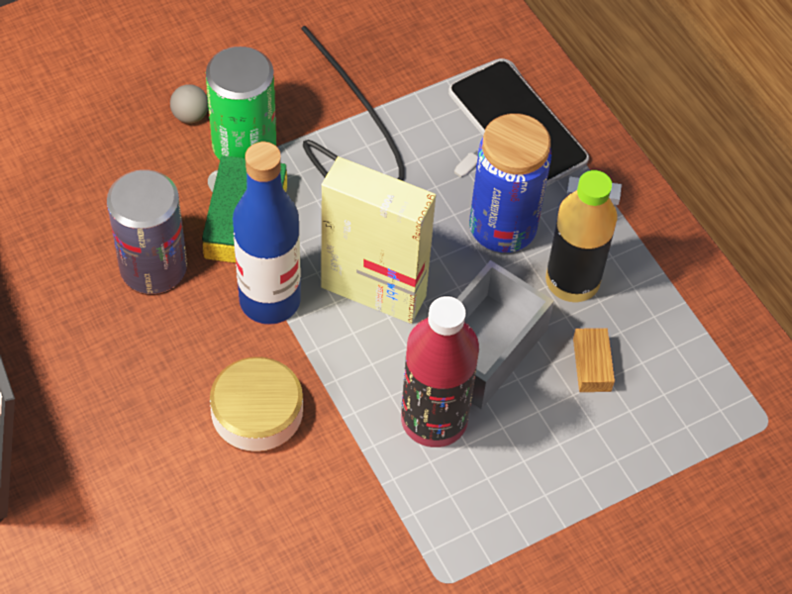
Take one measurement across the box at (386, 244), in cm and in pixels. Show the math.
Actual span ≈ 10.7 cm
Endpoints: (322, 219), (429, 261)
Apparent span = √((429 − 322)² + (261 − 219)²) = 115 px
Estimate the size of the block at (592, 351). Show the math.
Actual span ≈ 6.2 cm
Endpoints: (590, 329), (597, 391)
Apparent span = √((597 − 590)² + (391 − 329)²) = 62 px
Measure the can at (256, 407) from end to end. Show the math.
Actual span ≈ 8.9 cm
Endpoints: (256, 356), (256, 450)
Apparent span = 450 − 356 = 94 px
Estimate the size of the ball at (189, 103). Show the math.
Actual span ≈ 3.9 cm
Endpoints: (189, 84), (189, 123)
Apparent span = 123 − 84 = 39 px
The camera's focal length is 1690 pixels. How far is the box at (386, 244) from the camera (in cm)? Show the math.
Depth = focal length × actual span ÷ apparent span = 1690 × 10.7 ÷ 115 = 157.2 cm
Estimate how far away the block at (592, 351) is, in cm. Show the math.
Depth = focal length × actual span ÷ apparent span = 1690 × 6.2 ÷ 62 = 169.0 cm
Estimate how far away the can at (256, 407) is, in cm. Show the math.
Depth = focal length × actual span ÷ apparent span = 1690 × 8.9 ÷ 94 = 160.0 cm
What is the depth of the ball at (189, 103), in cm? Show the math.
Depth = focal length × actual span ÷ apparent span = 1690 × 3.9 ÷ 39 = 169.0 cm
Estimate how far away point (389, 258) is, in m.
1.563
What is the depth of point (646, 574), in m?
1.513
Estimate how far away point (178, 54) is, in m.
1.808
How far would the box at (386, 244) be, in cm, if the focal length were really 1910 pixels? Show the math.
Depth = focal length × actual span ÷ apparent span = 1910 × 10.7 ÷ 115 = 177.7 cm
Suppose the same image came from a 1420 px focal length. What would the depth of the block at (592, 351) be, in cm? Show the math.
Depth = focal length × actual span ÷ apparent span = 1420 × 6.2 ÷ 62 = 142.0 cm
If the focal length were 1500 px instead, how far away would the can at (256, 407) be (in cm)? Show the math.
Depth = focal length × actual span ÷ apparent span = 1500 × 8.9 ÷ 94 = 142.0 cm
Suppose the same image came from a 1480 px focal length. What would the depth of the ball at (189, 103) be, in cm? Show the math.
Depth = focal length × actual span ÷ apparent span = 1480 × 3.9 ÷ 39 = 148.0 cm
